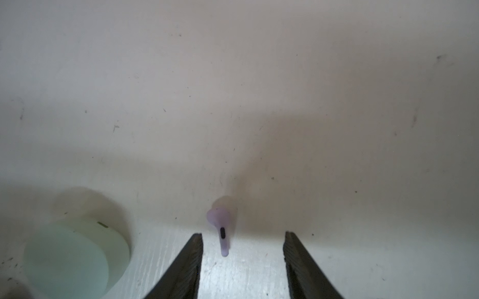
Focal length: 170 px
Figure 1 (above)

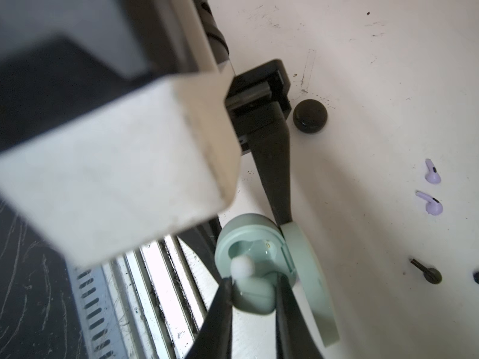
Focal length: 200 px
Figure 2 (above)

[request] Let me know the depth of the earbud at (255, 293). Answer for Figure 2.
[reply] About 86 mm.
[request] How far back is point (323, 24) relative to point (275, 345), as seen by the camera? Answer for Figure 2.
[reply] 124 mm.
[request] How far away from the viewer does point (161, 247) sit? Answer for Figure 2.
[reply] 269 mm from the camera.
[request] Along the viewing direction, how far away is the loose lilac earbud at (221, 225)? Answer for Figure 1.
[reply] It's 130 mm away.
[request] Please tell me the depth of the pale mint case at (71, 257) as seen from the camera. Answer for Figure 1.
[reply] That's 111 mm.
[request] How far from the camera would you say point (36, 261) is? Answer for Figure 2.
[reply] The depth is 274 mm.
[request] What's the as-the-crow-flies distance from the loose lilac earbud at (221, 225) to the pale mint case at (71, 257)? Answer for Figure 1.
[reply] Roughly 93 mm in a straight line.
